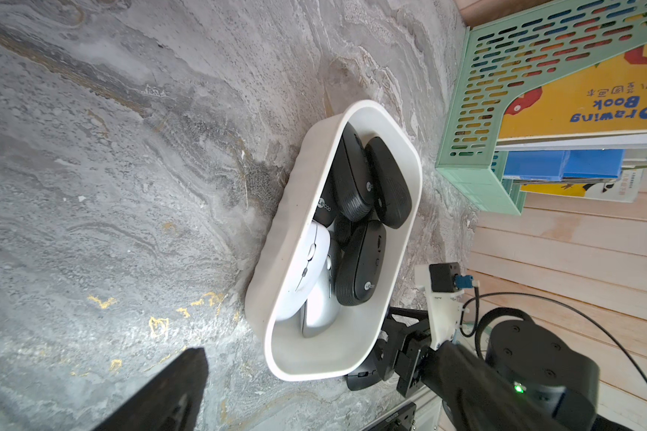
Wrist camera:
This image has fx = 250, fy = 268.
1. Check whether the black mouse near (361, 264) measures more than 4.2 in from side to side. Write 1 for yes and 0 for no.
0
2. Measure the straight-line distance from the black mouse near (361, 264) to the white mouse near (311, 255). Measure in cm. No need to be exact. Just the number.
7
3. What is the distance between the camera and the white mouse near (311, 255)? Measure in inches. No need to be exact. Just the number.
9
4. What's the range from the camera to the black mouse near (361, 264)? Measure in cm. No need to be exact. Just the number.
27
